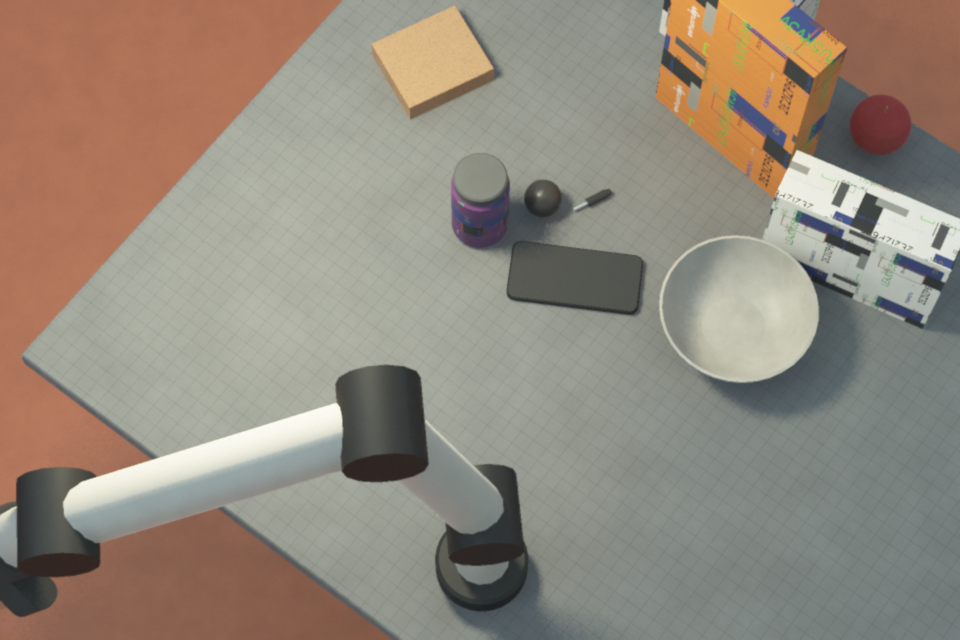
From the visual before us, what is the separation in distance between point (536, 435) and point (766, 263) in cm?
32.1

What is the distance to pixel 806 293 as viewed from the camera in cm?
239.8

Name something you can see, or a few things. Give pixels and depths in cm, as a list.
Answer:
- phone (574, 277): 244.3 cm

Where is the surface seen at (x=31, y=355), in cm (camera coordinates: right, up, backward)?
(-49.3, -3.9, -241.2)

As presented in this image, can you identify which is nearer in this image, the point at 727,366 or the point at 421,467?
the point at 421,467

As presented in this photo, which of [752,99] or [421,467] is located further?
[752,99]

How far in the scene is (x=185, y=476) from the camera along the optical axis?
1.917 meters

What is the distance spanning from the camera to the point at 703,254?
2.419 meters

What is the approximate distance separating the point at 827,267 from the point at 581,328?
0.912 ft

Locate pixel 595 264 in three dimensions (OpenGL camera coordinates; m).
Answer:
(0.129, 0.062, -2.449)

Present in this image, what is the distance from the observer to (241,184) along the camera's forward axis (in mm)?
2495

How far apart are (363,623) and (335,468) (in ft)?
4.210

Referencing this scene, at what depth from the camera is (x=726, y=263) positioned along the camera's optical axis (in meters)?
2.434

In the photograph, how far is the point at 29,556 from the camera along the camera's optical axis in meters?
1.943

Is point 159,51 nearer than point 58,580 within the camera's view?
No

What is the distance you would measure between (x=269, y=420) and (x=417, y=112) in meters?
0.406

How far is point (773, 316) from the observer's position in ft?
7.968

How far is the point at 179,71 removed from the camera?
11.433 feet
